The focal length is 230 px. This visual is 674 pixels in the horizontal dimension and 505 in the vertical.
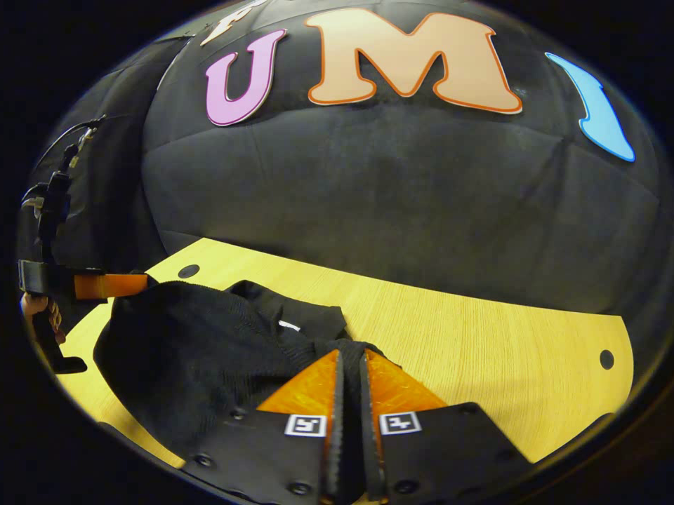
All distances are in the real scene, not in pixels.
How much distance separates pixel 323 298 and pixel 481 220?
29.2 cm

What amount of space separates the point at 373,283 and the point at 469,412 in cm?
32.7

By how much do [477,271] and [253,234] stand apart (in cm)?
48.0

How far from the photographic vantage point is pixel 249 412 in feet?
0.198

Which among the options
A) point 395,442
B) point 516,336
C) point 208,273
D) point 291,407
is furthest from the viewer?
point 208,273

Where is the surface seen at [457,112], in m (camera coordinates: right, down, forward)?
(0.178, -0.250, 0.256)

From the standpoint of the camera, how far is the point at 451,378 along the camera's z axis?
0.198 metres

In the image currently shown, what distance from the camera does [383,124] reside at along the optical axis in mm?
311

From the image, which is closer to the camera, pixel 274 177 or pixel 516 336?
pixel 516 336

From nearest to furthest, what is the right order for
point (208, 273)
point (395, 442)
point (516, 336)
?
point (395, 442), point (516, 336), point (208, 273)

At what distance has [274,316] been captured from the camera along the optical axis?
26.9 cm

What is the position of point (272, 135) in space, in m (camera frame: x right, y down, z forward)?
(-0.125, -0.262, 0.387)

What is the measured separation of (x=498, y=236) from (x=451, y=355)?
0.233m

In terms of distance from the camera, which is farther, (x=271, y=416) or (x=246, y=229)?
(x=246, y=229)

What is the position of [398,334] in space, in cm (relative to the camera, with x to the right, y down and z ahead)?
(7.9, 11.8, 27.1)

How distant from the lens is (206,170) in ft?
1.592

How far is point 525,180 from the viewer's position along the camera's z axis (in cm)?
25.6

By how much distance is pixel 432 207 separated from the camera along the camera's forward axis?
1.133ft

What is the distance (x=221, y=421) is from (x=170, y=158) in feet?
2.501

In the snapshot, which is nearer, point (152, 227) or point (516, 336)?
point (516, 336)

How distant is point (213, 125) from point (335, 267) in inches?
19.40

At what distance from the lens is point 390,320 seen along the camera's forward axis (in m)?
0.298

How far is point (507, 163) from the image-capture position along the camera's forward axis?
0.849 ft
